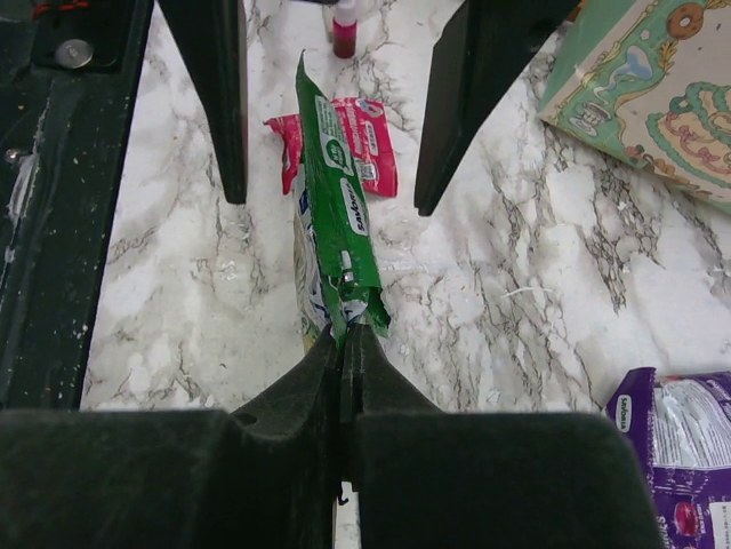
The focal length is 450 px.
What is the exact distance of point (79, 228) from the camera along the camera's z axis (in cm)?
32.9

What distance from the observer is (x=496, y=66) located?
13.6 cm

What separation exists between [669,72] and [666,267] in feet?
0.49

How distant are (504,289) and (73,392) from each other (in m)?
0.30

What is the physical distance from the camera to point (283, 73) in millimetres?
385

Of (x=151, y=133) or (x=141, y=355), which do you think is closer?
(x=141, y=355)

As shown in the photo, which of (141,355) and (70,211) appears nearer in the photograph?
(141,355)

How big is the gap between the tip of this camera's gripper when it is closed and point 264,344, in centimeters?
17.5

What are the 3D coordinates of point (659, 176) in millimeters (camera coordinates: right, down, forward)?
(244, -83, 372)

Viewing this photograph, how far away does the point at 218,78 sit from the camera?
0.13 meters

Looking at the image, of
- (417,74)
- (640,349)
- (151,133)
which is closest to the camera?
(640,349)

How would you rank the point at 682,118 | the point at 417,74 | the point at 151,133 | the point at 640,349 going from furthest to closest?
the point at 417,74, the point at 151,133, the point at 640,349, the point at 682,118

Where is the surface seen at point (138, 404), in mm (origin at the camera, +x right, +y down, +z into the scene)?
(-150, 84, 292)

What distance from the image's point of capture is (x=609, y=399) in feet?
1.02

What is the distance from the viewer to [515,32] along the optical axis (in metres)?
0.13

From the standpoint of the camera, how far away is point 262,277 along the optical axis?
12.81 inches

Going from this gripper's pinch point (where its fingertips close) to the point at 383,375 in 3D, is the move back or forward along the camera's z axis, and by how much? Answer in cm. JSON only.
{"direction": "back", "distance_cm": 5.2}

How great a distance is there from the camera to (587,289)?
33.7cm

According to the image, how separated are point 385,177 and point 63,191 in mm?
246

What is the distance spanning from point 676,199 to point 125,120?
1.497 feet

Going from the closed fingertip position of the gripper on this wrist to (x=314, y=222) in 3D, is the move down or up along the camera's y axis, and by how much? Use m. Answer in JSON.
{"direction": "up", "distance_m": 0.035}

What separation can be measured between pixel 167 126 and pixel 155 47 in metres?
0.08

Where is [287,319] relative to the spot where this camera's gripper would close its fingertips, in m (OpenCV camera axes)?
(-0.050, 0.012, 0.167)

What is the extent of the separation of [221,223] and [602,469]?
33.5 cm

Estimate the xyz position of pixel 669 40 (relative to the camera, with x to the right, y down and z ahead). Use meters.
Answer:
(0.173, -0.135, 0.255)

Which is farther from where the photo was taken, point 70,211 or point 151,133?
point 151,133

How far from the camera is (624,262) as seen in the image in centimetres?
34.7
